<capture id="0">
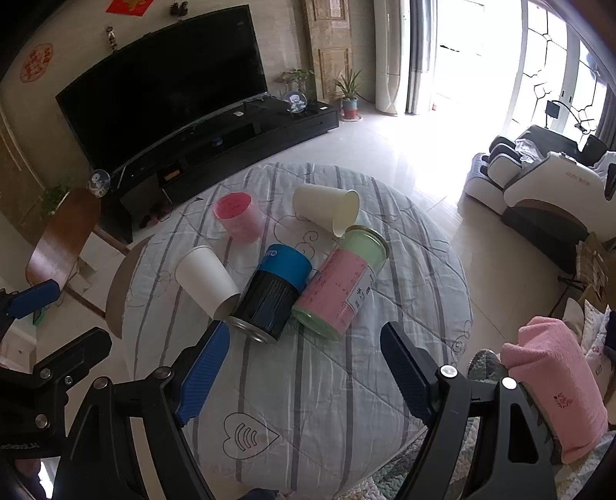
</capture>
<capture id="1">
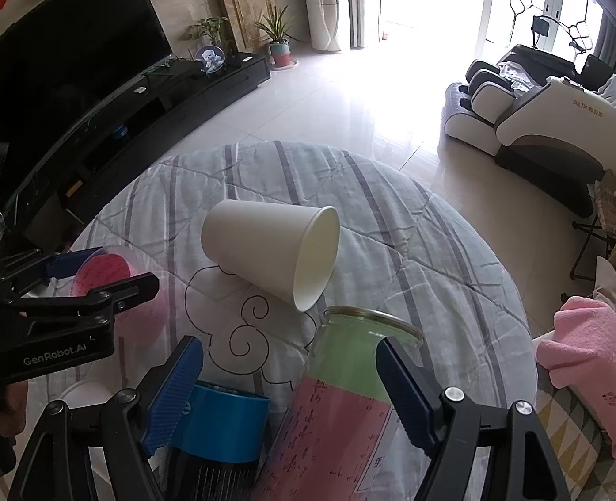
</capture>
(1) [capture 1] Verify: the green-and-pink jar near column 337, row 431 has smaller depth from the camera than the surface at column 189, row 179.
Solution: yes
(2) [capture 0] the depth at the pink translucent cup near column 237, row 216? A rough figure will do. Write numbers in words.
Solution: thirty-two centimetres
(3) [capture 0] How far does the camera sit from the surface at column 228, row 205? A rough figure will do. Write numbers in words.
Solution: thirty-four centimetres
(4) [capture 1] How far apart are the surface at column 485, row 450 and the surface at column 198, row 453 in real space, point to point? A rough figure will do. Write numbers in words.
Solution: twenty-one centimetres
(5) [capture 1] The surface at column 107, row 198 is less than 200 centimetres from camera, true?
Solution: yes
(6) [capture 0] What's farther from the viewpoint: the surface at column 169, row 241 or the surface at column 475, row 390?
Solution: the surface at column 169, row 241
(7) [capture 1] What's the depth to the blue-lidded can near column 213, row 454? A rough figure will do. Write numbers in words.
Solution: eleven centimetres
